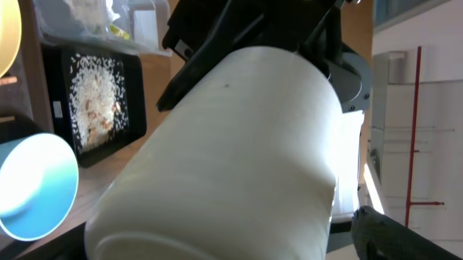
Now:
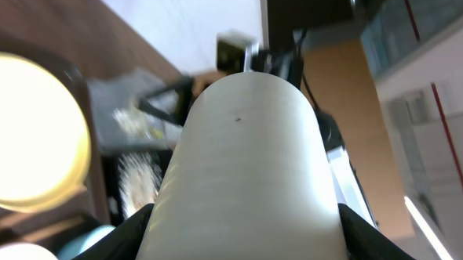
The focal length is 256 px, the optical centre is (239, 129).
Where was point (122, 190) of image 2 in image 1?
[71, 93]
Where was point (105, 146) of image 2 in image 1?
[49, 34]
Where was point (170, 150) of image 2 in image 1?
[138, 59]
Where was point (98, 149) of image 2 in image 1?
[37, 34]
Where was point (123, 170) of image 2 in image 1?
[75, 70]
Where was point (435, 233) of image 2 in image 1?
[375, 183]
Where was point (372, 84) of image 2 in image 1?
[370, 32]
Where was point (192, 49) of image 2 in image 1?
out of view
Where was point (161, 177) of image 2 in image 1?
[124, 89]
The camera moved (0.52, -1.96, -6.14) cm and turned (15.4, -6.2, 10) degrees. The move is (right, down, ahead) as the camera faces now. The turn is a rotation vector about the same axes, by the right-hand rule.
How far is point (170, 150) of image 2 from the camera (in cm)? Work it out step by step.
In image 1: (138, 59)
Lens distortion: small
Without the rotation = (138, 59) rotated by (-15.4, 6.2, -10) degrees = (167, 145)
Disparity in y = 145 − 150 = -5 px, too small to triangulate
Depth by eye ≈ 72.3 cm
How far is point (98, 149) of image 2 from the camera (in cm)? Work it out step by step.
In image 1: (37, 34)
Lens distortion: small
Without the rotation = (37, 34) rotated by (-15.4, 6.2, -10) degrees = (79, 140)
Disparity in x = 79 − 98 = -19 px
Pixels from centre = 79 − 239 = -160 px
Depth = (focal length × move right − pixels from centre × move ahead) / disparity = (256 × 0.52 − (-160) × (-6.14)) / (-19) = (133.12 − 982.4) / (-19) = -849.28 / (-19) = 44.7 cm
